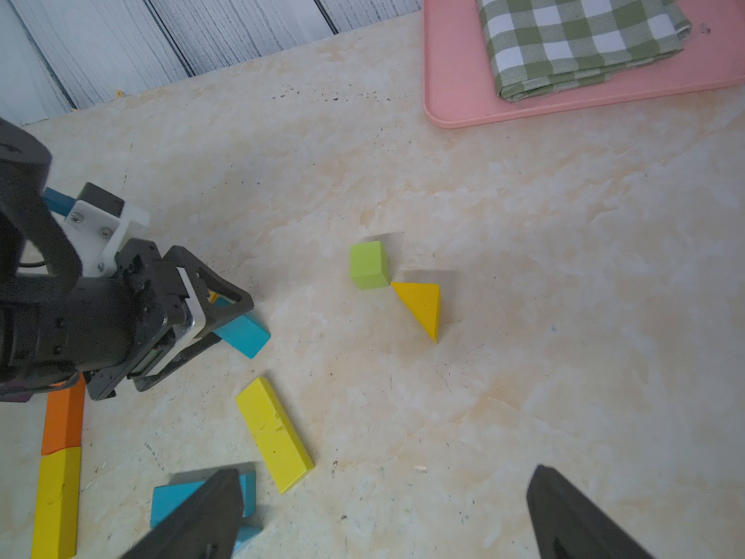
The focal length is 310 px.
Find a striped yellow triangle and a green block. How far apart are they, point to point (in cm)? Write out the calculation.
Striped yellow triangle: pixel (420, 296), depth: about 24.9 cm
Green block: pixel (370, 276), depth: about 27.2 cm
Gap in the image plane: about 4.3 cm
Depth gap = 27.2 - 24.9 = 2.3 cm
Distance = sqrt(gap in the image plane^2 + depth gap^2) = sqrt(4.3^2 + 2.3^2) = 4.9 cm
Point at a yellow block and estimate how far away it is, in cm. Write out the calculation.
Position in the image: (280, 445)
Edge pixels: (246, 387), (298, 480)
Apparent span = sqrt((298 - 246)^2 + (480 - 387)^2) = 107 px
Actual span: about 8.6 cm
Depth = focal length * actual span / apparent span = 310 * 8.6 / 107 = 24.9 cm
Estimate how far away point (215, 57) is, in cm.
45.7
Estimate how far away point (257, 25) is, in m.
0.425
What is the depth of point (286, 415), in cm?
27.4
